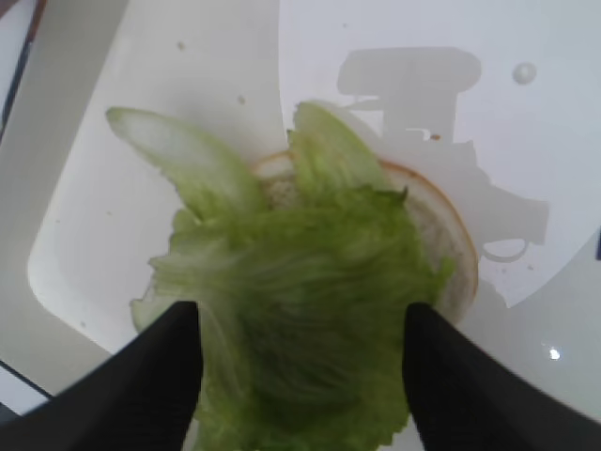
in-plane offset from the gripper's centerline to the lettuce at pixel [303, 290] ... 0.0 centimeters right; 0.9 centimeters up
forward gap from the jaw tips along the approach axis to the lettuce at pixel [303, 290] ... 0.8 centimeters
